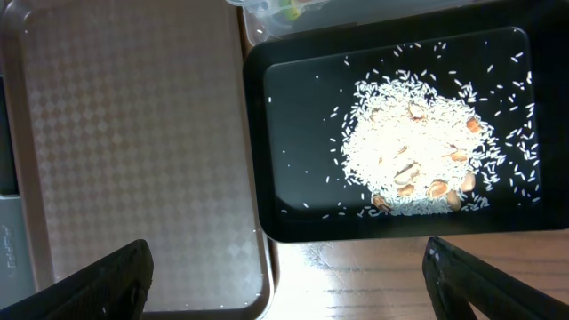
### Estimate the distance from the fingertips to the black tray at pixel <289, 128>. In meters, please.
About 0.215 m.

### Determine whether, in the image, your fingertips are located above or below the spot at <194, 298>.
The fingertips appear above the spot at <194, 298> in the image.

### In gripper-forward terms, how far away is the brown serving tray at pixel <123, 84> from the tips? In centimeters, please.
Close to 26.4 cm.

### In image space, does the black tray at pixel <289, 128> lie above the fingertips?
Yes.

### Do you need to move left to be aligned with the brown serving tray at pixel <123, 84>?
Yes.

